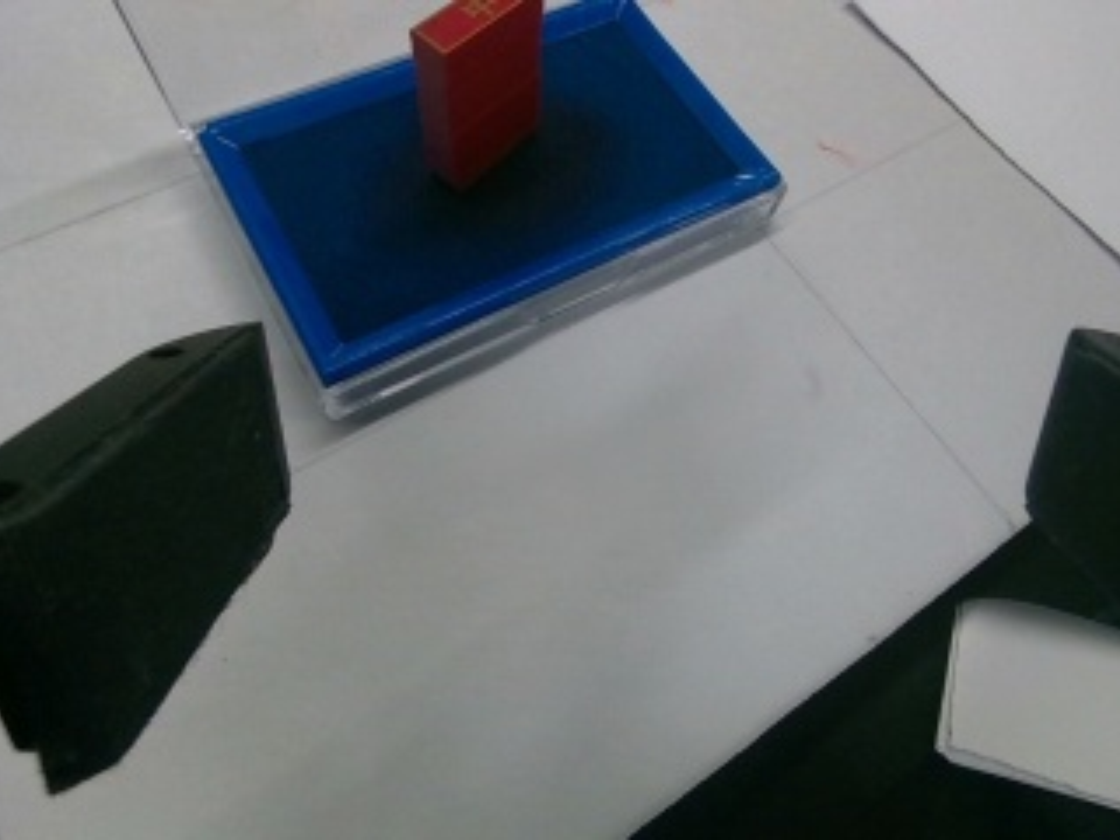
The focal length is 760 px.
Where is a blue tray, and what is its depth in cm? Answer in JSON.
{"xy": [400, 257], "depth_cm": 18.7}
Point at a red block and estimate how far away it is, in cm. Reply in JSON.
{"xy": [477, 43], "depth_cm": 16.5}
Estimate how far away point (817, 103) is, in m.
0.243
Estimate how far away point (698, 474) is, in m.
0.187
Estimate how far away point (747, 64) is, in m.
0.248
